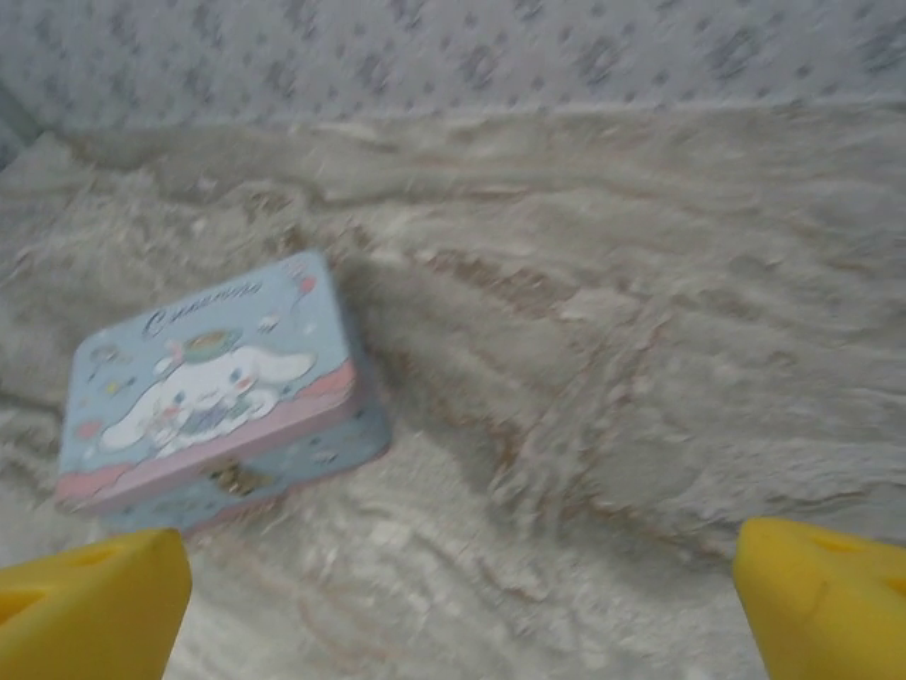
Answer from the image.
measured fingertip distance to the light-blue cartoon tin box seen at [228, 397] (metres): 0.253
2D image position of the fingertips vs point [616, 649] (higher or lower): higher
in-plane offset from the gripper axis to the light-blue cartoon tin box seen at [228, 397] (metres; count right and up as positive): -0.128, -0.090
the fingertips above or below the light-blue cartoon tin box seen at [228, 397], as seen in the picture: below
